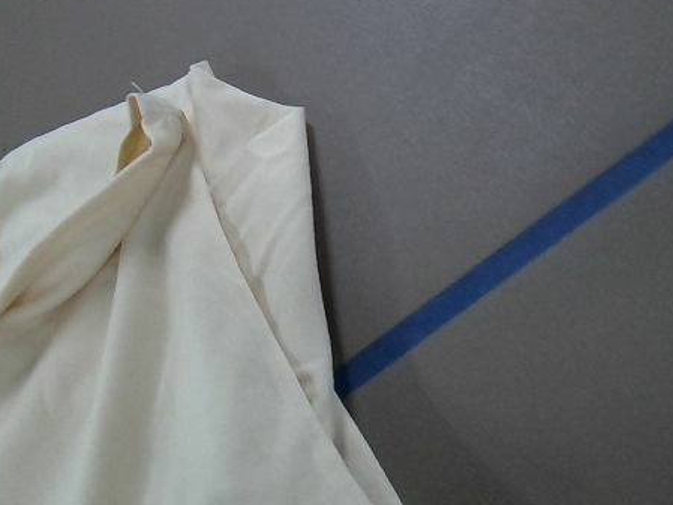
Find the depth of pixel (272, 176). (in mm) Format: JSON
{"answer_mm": 252}
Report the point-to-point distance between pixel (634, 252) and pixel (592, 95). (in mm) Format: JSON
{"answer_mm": 56}
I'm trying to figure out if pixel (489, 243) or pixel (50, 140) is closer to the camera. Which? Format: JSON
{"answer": "pixel (489, 243)"}
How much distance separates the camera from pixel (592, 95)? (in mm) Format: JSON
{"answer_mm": 230}
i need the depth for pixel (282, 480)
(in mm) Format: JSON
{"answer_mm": 218}
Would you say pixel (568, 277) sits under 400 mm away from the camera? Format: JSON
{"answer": true}
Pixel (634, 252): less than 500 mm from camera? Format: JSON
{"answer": true}
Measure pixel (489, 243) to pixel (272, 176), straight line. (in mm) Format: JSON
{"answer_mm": 81}
